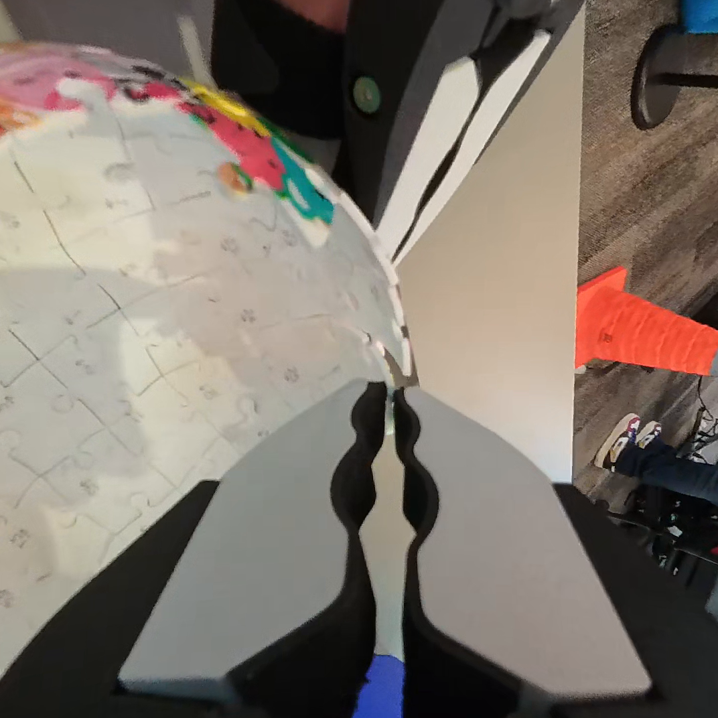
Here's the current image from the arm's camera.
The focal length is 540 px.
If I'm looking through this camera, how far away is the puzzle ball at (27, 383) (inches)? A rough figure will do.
6 inches

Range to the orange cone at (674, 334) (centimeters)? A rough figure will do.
155 centimeters

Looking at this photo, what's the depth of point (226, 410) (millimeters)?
167 millimeters

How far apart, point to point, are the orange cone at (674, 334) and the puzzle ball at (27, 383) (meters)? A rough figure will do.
1.73 meters

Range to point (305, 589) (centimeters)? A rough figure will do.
7 centimeters

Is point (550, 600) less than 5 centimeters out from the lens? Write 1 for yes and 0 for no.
0

